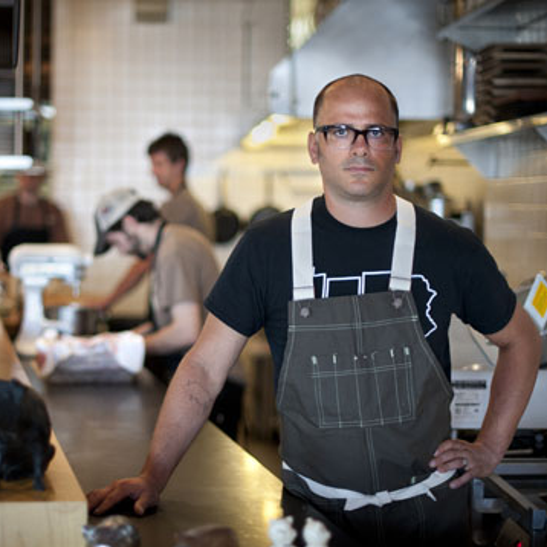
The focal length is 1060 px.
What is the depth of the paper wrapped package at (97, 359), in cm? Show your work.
Edge pixels: (38, 361), (145, 355)
Actual size ≈ 38.1 cm
Size in the image = √((145 - 38)² + (361 - 355)²) = 107 px
Distance = focal length × actual size / size in the image = 1060 × 38.1 / 107 = 377.4 cm
